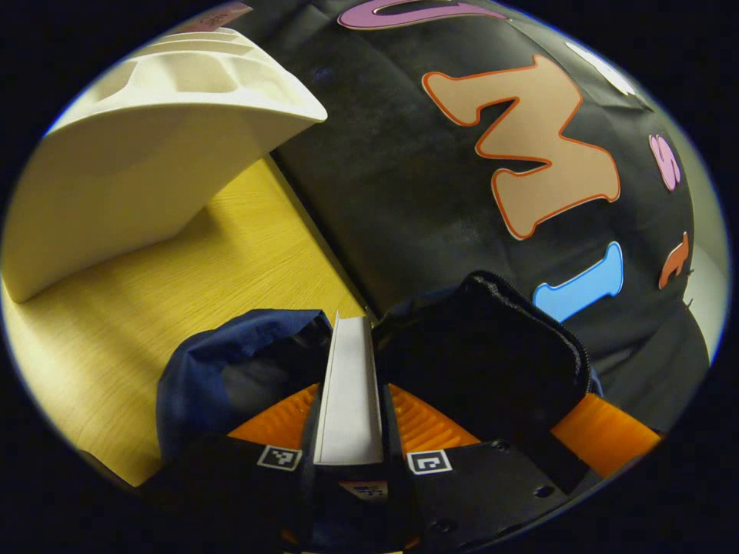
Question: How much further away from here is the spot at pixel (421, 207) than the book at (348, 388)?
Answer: 254 millimetres.

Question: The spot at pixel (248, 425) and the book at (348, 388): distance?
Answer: 58 millimetres.

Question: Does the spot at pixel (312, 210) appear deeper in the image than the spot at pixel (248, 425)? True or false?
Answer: True.

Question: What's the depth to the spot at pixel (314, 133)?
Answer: 338 millimetres.

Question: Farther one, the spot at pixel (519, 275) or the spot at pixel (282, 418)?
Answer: The spot at pixel (519, 275).

